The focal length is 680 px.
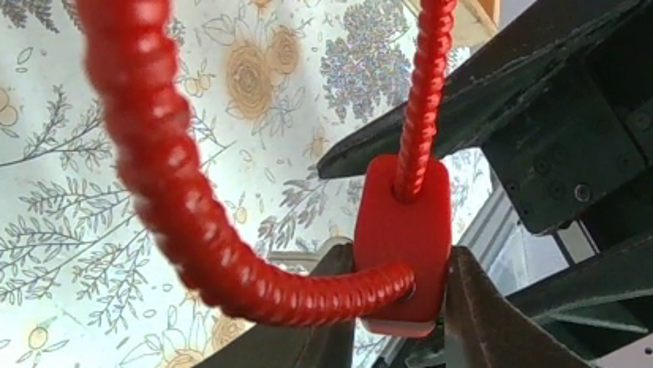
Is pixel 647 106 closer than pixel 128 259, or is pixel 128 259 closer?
pixel 647 106

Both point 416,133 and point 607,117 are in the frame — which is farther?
point 607,117

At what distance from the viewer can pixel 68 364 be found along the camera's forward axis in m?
0.293

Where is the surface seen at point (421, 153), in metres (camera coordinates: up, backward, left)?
(0.006, -0.125, -0.018)

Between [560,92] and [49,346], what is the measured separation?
221 mm

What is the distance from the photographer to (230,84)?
0.383 metres

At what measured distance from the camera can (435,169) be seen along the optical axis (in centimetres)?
13.7

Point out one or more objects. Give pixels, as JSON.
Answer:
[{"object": "red cable lock", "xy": [402, 236]}]

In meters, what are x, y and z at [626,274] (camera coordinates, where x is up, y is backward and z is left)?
(-0.023, -0.166, -0.077)

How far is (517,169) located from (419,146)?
118 mm

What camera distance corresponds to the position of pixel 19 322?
0.905ft

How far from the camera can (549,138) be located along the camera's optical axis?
0.723 feet

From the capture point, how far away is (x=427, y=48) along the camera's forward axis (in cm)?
10.9

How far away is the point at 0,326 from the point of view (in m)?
0.269

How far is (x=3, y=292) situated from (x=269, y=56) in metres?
0.204

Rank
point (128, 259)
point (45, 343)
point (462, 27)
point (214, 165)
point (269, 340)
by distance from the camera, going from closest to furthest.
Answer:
point (269, 340), point (45, 343), point (128, 259), point (214, 165), point (462, 27)

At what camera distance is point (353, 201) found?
0.496 m

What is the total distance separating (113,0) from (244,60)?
0.342 metres
